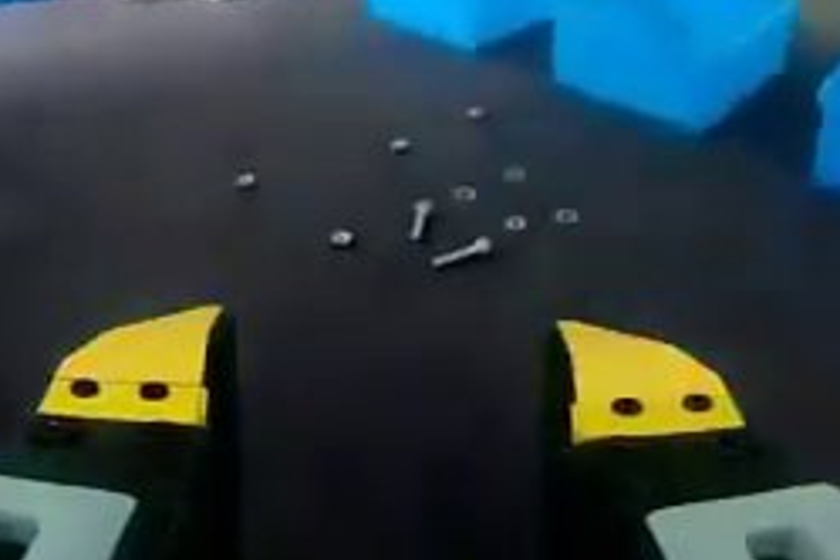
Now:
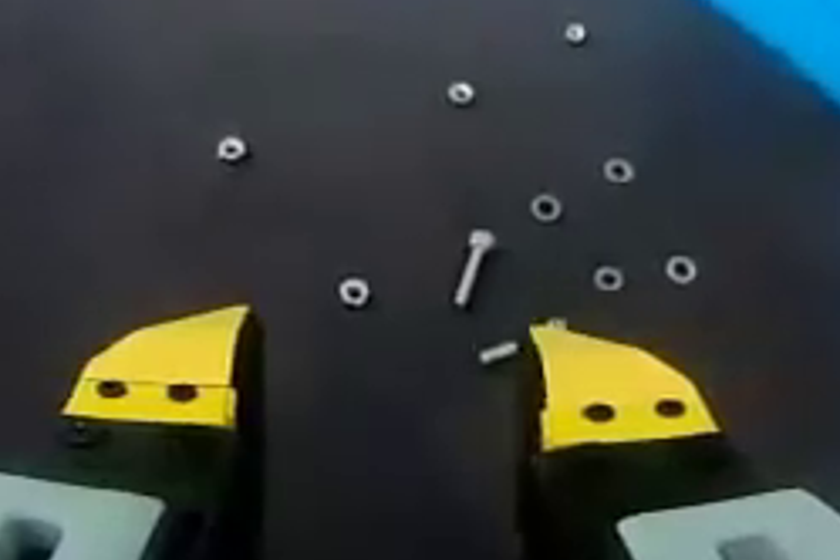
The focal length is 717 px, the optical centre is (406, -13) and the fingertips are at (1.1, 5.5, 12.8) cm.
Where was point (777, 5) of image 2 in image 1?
[622, 76]
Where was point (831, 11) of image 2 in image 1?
[662, 69]
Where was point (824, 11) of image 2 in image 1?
[657, 70]
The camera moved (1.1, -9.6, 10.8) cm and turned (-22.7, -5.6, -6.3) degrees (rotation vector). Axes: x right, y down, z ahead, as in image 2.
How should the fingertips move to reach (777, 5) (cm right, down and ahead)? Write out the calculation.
Same point in image 1: (622, 76)
Lens distortion: large, but it mostly cancels out here
Without the rotation = (622, 76) rotated by (22.7, 5.6, 6.3) degrees = (712, -186)
Shift in y = -186 - 5 = -191 px
Pixels from centre = -186 - (-13) = -173 px
Depth = (focal length * move down - pixels from centre * move ahead) / shift = (717 * (-9.6) - (-173) * 10.8) / (-191) = (-6883.2 - (-1868.4)) / (-191) = -5014.8 / (-191) = 26.3 cm
Right of the camera ~ 15.1 cm
Down from the camera ~ 0.7 cm
From the fingertips = (right, down, depth) - fingertips = (15.1, 0.7, 26.3) - (1.1, 5.5, 12.8) = (14.0, -4.8, 13.5) cm
Would the fingertips close on that exact spot? no
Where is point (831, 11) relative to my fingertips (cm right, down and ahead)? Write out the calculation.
Same point in image 1: (662, 69)
Lens distortion: large, but it mostly cancels out here
Without the rotation = (662, 69) rotated by (22.7, 5.6, 6.3) degrees = (758, -189)
Shift in y = -189 - 11 = -200 px
Pixels from centre = -189 - (-13) = -176 px
Depth = (focal length * move down - pixels from centre * move ahead) / shift = (717 * (-9.6) - (-176) * 10.8) / (-200) = (-6883.2 - (-1900.8)) / (-200) = -4982.4 / (-200) = 24.9 cm
Right of the camera ~ 16.9 cm
Down from the camera ~ 1.0 cm
From the fingertips = (right, down, depth) - fingertips = (16.9, 1.0, 24.9) - (1.1, 5.5, 12.8) = (15.8, -4.5, 12.1) cm
Would the fingertips close on that exact spot? no
